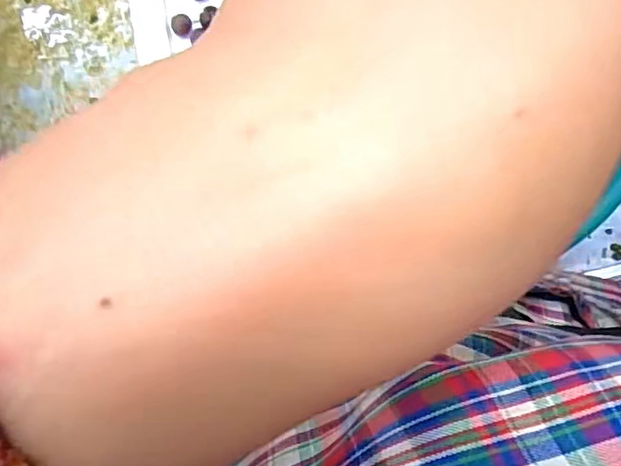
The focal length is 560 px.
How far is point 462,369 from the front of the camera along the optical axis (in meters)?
0.194

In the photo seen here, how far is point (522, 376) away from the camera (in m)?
0.189

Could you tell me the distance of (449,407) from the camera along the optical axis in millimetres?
181

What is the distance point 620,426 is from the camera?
0.177 meters

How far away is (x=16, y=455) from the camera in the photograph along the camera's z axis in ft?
0.208
